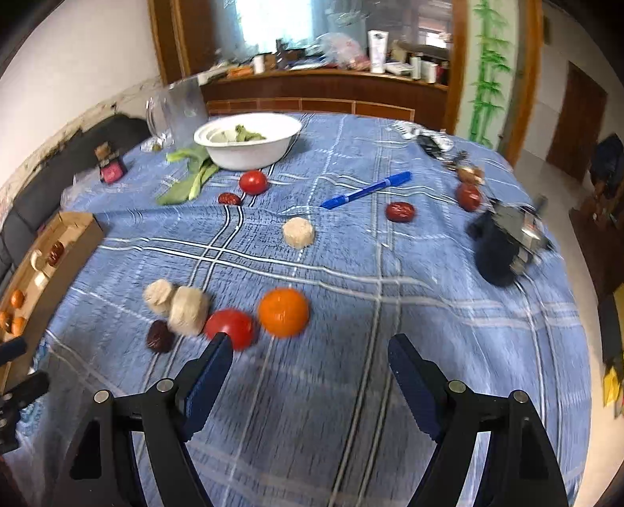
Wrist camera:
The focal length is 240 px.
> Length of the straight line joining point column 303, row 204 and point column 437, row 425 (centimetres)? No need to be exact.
22 centimeters.
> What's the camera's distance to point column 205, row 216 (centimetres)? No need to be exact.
25 centimeters.
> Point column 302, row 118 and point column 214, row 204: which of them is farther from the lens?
Point column 302, row 118.
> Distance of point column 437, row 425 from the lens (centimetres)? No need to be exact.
5 centimeters.
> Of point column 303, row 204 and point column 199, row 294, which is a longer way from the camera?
Point column 303, row 204.
